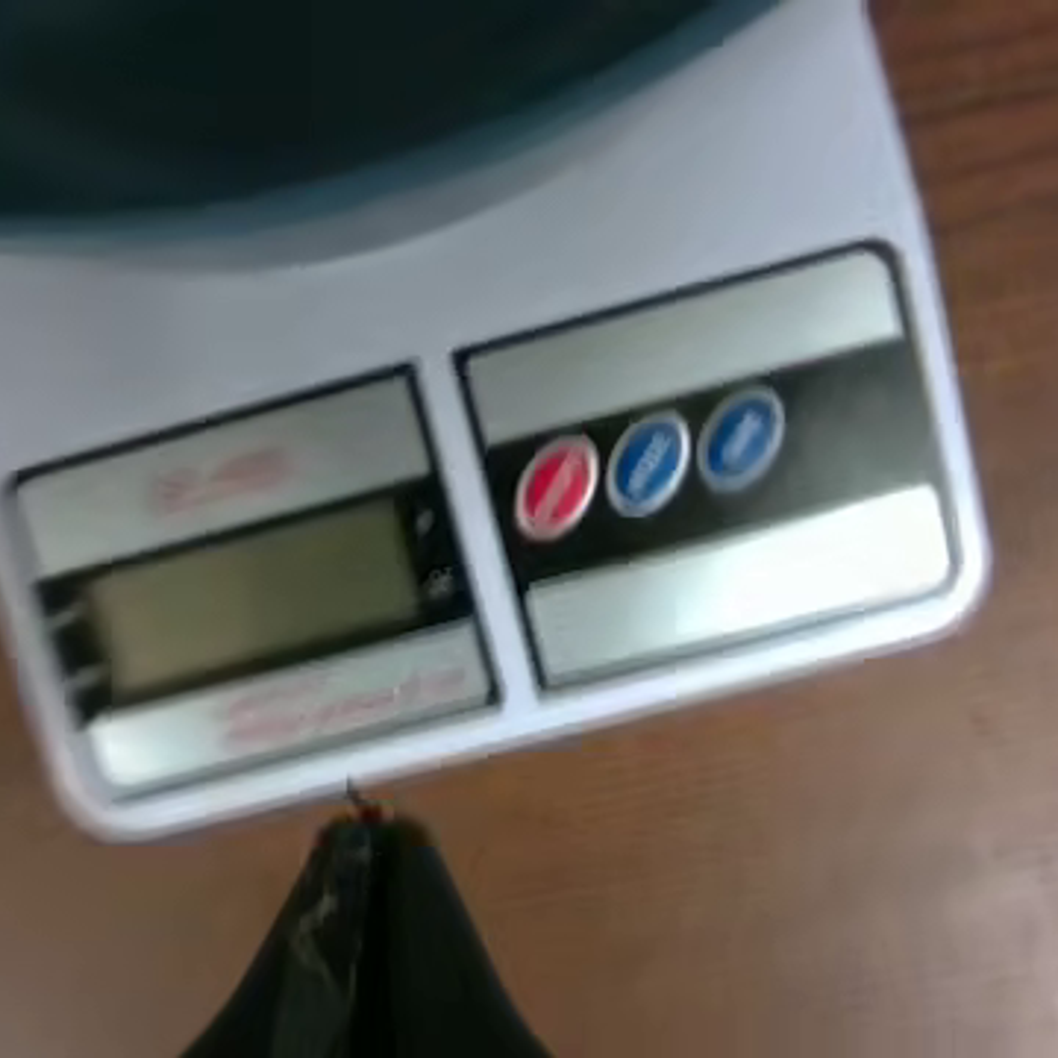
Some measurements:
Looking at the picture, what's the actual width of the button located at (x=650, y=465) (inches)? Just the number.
0.5
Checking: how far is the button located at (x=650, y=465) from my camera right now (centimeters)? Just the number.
14.7
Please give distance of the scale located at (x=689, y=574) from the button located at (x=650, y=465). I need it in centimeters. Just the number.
1.8
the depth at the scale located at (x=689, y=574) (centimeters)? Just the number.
14.9
